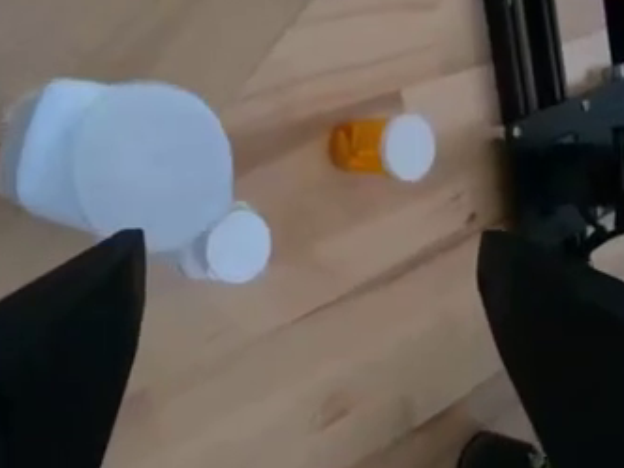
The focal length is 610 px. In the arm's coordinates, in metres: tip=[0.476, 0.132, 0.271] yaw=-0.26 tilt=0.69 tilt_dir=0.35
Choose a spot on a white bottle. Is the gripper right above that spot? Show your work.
White bottle: at (117, 149)
Where the gripper would land: (205, 238)
Gap right in the image ≈ -0.021 m
Gap up in the image ≈ 0.021 m
Image right, in the arm's axes = (cos(yaw), sin(yaw)) = (cos(-0.26), sin(-0.26)) = (0.966, -0.257)
Image up, in the arm's axes = (-sin(yaw), cos(yaw)) = (0.257, 0.966)
Move = gap right × image right + gap up × image up = -0.021 × (0.966, -0.257) + 0.021 × (0.257, 0.966) = (-0.015, 0.026) m
New position = tip + move = (0.476, 0.132) + (-0.015, 0.026) = (0.461, 0.158) m
Length of the move = √((-0.015)² + 0.026²) = 0.030 m
Lined up (within 0.02 m)? 0.030 ≥ 0.02, so no
